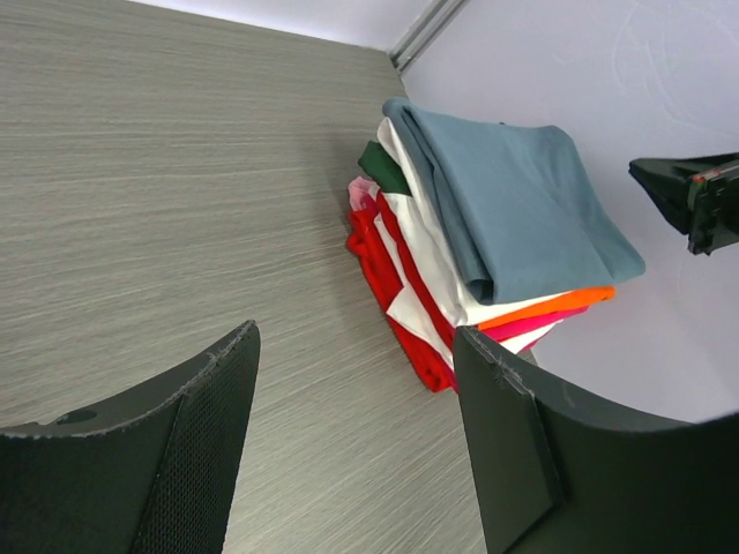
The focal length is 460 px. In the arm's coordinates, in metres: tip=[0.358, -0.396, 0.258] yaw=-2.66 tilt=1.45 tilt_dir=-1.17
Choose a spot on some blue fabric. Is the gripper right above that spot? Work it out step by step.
Blue fabric: pixel (529, 231)
Going straight down, the gripper lands at: (172, 450)
Gap right in the picture ≈ 0.235 m
Gap up in the picture ≈ 0.191 m
Picture right, in the arm's axes = (cos(yaw), sin(yaw)) = (cos(-2.66), sin(-2.66)) = (-0.886, -0.463)
Picture up, in the arm's axes = (-sin(yaw), cos(yaw)) = (0.463, -0.886)
Move = gap right * picture right + gap up * picture up = 0.235 * (-0.886, -0.463) + 0.191 * (0.463, -0.886) = (-0.120, -0.278) m
Goal = tip + move = (0.358, -0.396) + (-0.120, -0.278) = (0.238, -0.674) m
Distance to move = sqrt((-0.120)^2 + (-0.278)^2) = 0.303 m
Lined up (within 0.02 m)? 0.303 >= 0.02, so no
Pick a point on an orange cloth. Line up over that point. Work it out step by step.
Orange cloth: pixel (589, 297)
Going straight down, the gripper lands at: (172, 450)
Gap right in the picture ≈ 0.354 m
Gap up in the picture ≈ 0.169 m
Picture right, in the arm's axes = (cos(yaw), sin(yaw)) = (cos(-2.66), sin(-2.66)) = (-0.886, -0.463)
Picture up, in the arm's axes = (-sin(yaw), cos(yaw)) = (0.463, -0.886)
Move = gap right * picture right + gap up * picture up = 0.354 * (-0.886, -0.463) + 0.169 * (0.463, -0.886) = (-0.235, -0.314) m
Goal = tip + move = (0.358, -0.396) + (-0.235, -0.314) = (0.123, -0.710) m
Distance to move = sqrt((-0.235)^2 + (-0.314)^2) = 0.392 m
Lined up already (within 0.02 m)? 0.392 >= 0.02, so no
